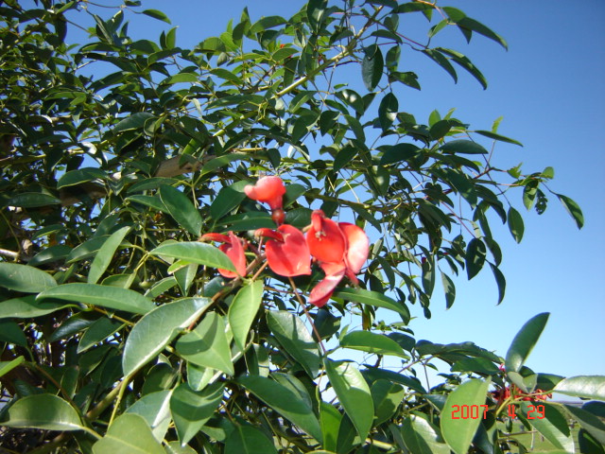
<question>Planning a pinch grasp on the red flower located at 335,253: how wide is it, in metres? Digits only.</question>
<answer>0.042</answer>
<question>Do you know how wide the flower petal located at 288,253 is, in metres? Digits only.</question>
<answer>0.031</answer>
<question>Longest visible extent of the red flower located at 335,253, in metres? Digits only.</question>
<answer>0.060</answer>
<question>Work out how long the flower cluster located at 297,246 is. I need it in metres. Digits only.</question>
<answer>0.117</answer>
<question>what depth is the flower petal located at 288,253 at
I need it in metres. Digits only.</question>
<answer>0.450</answer>
